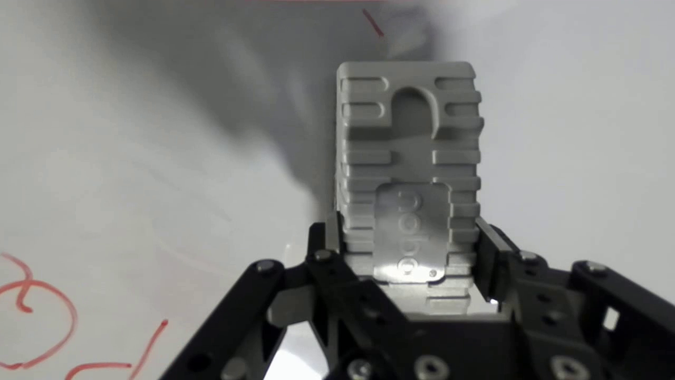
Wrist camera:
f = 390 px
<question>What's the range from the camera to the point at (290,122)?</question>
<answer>Approx. 17.6 centimetres</answer>
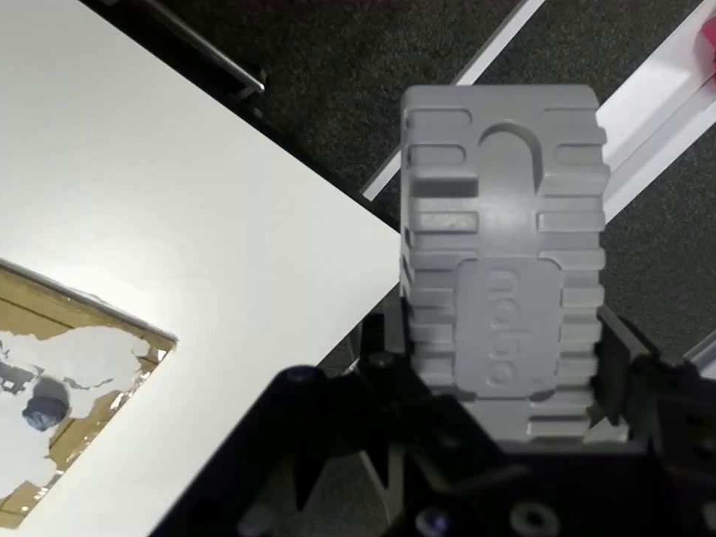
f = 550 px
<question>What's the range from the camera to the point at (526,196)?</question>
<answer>Approx. 13.8 centimetres</answer>
